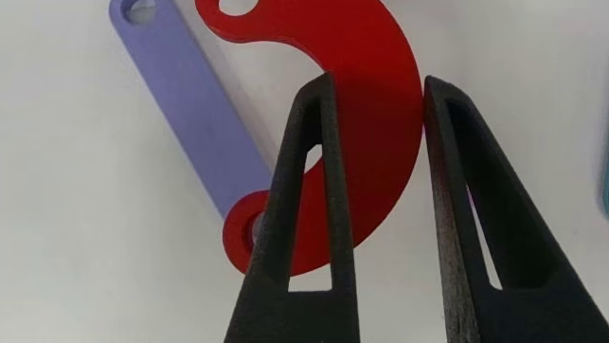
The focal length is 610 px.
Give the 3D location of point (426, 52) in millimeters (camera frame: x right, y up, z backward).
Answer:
(38, 36, -184)

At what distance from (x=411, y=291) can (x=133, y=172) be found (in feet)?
0.30

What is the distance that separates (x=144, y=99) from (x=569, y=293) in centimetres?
14.2

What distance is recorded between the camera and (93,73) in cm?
18.8

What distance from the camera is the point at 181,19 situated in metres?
0.18

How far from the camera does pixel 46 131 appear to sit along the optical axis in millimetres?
189

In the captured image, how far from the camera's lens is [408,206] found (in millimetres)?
183

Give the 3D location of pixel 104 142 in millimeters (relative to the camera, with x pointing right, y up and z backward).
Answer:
(-60, 9, -188)

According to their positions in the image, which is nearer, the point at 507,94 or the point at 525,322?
the point at 525,322

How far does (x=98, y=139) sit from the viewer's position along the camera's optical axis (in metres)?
0.19

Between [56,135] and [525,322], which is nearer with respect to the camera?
[525,322]

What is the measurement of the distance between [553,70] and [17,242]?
0.17 metres

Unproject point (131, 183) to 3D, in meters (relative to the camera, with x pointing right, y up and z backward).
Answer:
(-0.052, -0.003, -0.187)

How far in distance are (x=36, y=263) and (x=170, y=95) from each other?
0.07 m

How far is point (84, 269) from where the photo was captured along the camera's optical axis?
0.619 ft

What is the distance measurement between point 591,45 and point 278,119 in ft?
0.33

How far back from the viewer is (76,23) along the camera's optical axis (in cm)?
18.9

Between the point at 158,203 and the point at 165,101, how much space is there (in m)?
0.03

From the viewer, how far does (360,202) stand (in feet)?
0.42

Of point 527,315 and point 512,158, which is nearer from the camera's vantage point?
point 527,315

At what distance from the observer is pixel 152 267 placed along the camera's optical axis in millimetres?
187
